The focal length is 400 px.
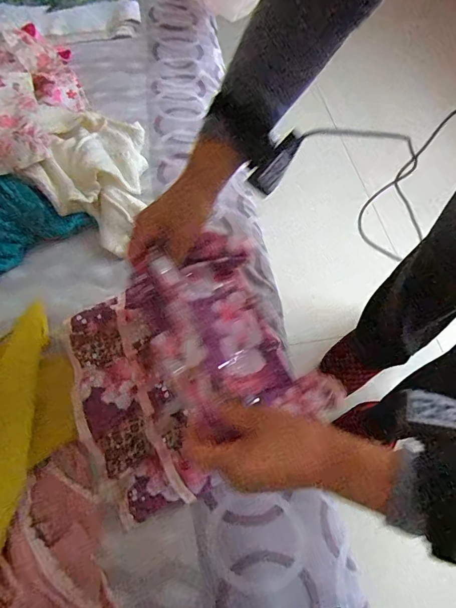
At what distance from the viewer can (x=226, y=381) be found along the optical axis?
38.1 cm

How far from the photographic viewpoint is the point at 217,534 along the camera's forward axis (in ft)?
1.35

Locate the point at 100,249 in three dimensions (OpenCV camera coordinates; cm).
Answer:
(-18.5, -7.9, 57.8)

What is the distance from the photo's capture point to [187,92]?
76.9cm

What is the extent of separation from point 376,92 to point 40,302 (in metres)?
0.52

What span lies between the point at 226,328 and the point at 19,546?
28.4 cm

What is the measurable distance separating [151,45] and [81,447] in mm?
796

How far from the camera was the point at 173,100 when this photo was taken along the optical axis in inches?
29.59

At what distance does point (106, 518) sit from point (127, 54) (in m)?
0.85

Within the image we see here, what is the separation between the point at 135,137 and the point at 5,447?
474 mm

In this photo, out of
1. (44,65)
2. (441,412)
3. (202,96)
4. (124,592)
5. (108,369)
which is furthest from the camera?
(202,96)

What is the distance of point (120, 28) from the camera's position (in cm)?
85.4

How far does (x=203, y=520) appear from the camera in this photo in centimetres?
41.5

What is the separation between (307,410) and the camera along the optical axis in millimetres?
382

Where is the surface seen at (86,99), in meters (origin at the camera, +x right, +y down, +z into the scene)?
(-0.266, -0.385, 0.749)

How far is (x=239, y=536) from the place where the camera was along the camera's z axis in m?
0.41

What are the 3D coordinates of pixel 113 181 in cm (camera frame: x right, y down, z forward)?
(-16.6, -17.7, 57.6)

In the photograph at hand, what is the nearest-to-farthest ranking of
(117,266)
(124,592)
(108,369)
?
(124,592), (108,369), (117,266)

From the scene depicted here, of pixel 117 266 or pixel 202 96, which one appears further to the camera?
pixel 202 96

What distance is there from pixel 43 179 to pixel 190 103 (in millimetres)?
343

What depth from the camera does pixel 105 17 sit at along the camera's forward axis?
0.87 metres

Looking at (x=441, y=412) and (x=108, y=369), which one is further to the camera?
(x=108, y=369)

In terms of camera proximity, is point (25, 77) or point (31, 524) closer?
point (31, 524)
